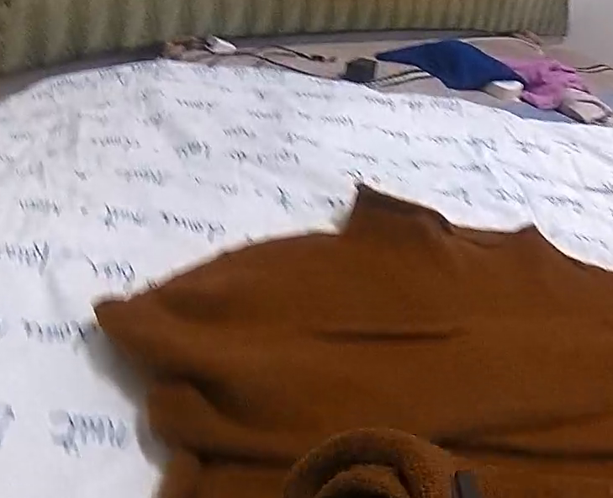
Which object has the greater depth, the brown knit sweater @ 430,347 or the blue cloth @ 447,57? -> The blue cloth
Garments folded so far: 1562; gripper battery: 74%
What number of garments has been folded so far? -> So far, 1562 garments have been folded.
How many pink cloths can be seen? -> One pink cloth
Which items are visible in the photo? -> A brown garment, a white sheet with dark script, a blue cloth, a pink cloth, some cables and a greenish padded headboard are visible.
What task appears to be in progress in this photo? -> A garment appears to be being laid out or folded on a bed.
